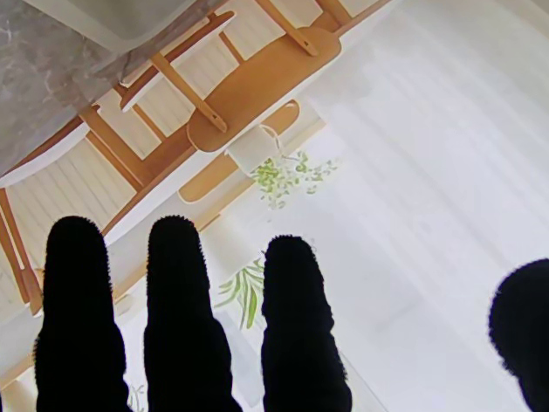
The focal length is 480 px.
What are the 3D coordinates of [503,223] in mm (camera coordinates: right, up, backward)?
(198, -15, -448)

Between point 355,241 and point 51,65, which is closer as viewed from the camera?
point 51,65

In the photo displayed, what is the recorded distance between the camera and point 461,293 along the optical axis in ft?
1.444

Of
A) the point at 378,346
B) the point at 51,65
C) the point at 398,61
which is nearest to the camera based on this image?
the point at 51,65

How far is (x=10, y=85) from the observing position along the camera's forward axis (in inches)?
12.54

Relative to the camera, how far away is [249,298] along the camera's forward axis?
0.449 m

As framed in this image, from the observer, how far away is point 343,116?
470mm

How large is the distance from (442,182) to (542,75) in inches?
5.36

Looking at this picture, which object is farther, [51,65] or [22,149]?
[22,149]

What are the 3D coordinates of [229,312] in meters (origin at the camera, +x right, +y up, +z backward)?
(-0.044, -0.099, -0.448)

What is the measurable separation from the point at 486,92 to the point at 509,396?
0.874ft

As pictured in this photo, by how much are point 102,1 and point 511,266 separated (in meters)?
0.390

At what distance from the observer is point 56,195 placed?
18.78 inches

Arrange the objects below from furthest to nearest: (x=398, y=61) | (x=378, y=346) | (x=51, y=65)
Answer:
(x=398, y=61) > (x=378, y=346) > (x=51, y=65)

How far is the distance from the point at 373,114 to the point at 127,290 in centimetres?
29.3

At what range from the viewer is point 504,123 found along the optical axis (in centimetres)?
46.3

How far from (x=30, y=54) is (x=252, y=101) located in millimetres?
223

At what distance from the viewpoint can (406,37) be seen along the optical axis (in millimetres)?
483

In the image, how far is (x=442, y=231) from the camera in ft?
1.472

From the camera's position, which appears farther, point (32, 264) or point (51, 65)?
point (32, 264)

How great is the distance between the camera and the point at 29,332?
45.1 centimetres

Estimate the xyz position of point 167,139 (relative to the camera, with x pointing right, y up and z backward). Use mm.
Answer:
(-111, 68, -477)

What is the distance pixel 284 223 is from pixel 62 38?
0.249m
